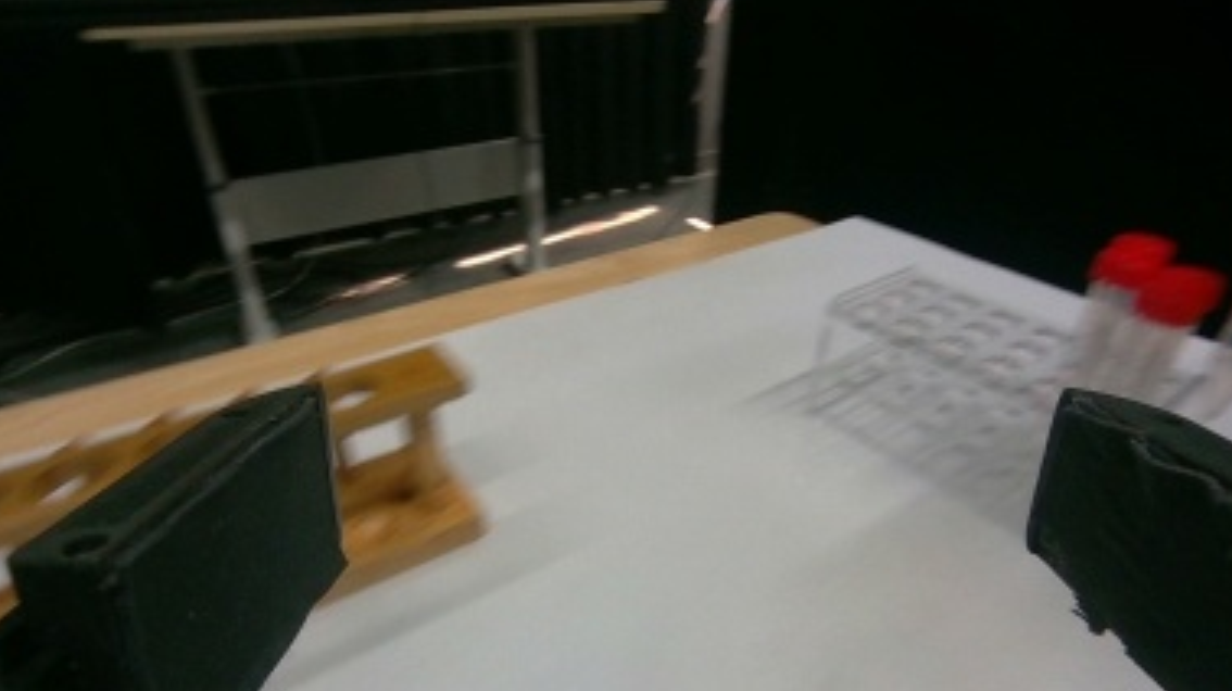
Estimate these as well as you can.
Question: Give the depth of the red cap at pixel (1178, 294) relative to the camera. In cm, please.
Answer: 25.7

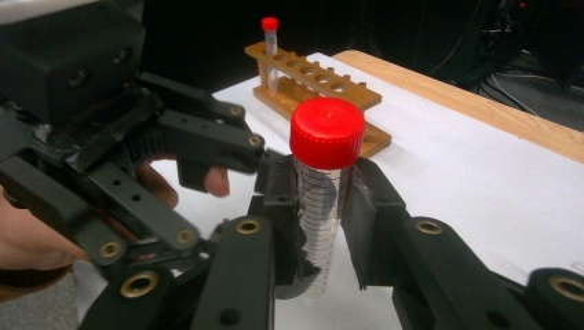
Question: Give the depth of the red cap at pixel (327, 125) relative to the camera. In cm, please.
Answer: 6.8

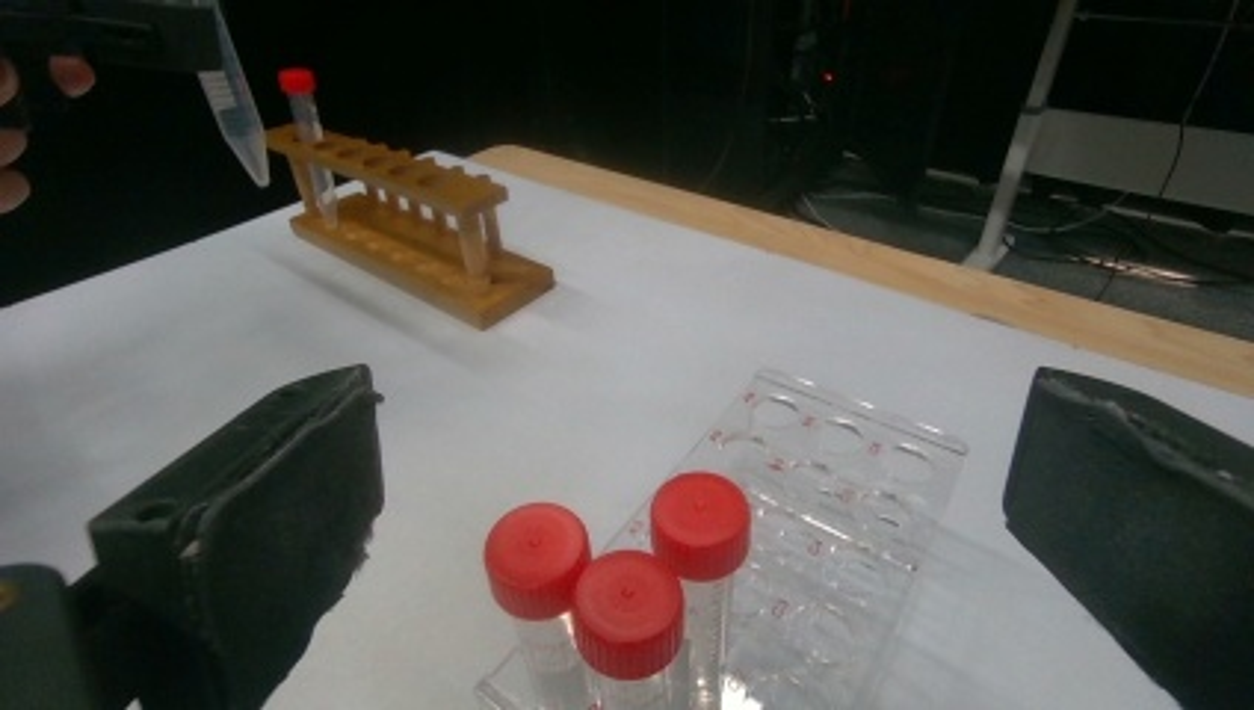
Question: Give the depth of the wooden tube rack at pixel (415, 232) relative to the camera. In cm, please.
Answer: 49.7

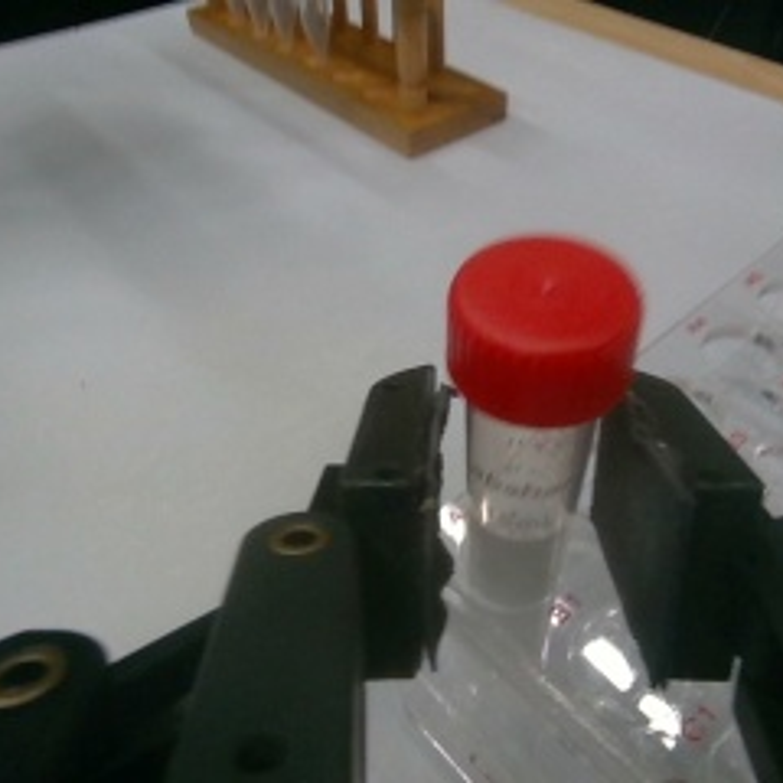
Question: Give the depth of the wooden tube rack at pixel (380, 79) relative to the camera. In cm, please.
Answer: 38.6

